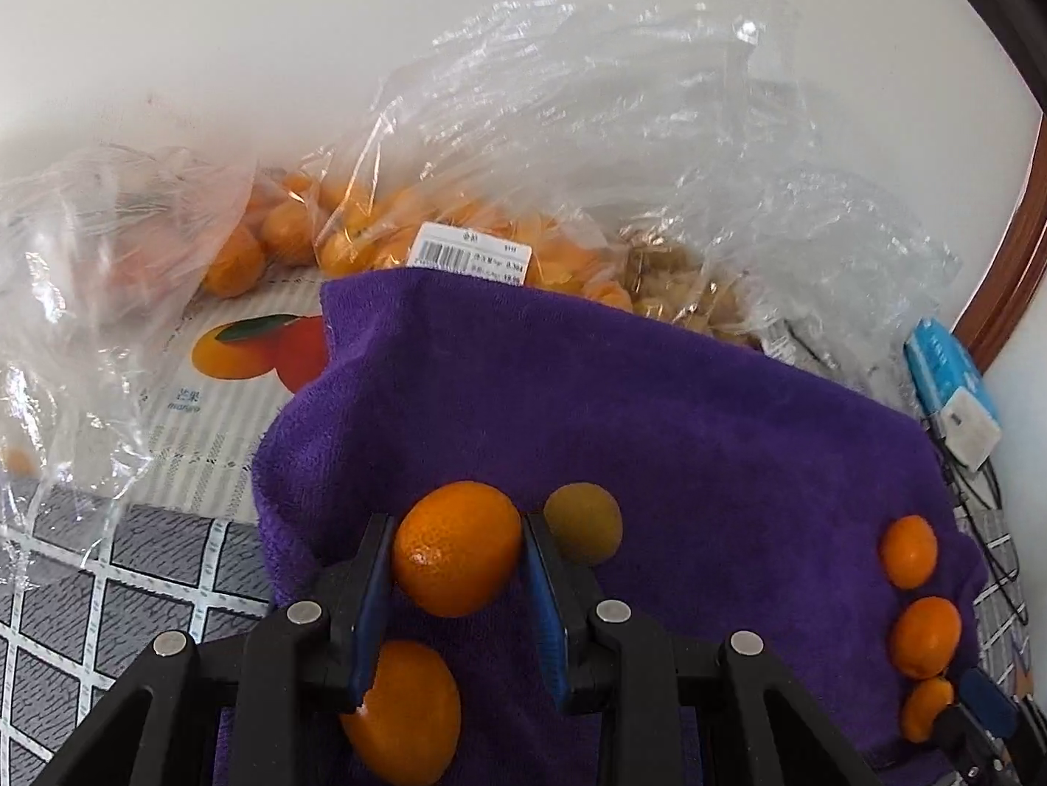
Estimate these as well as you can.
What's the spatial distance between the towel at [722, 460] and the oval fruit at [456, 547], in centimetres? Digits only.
14.2
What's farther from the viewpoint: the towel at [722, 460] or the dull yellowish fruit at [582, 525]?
towel
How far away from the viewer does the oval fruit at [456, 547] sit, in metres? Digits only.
0.099
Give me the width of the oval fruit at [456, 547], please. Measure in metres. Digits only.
0.030
